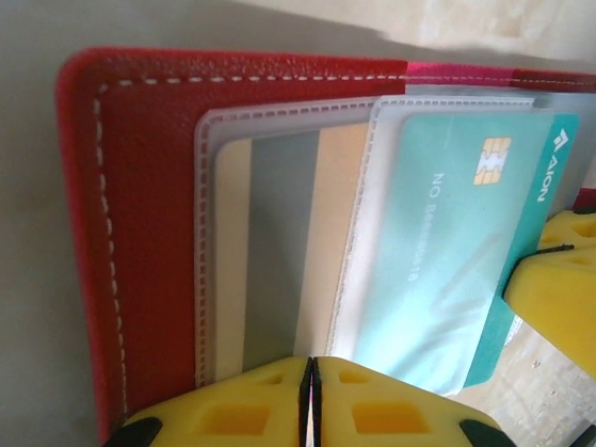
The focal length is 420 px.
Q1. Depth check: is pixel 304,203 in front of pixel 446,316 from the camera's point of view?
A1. yes

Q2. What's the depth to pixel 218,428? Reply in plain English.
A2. Maybe 7.0 cm.

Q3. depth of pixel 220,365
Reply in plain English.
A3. That's 7.8 cm.

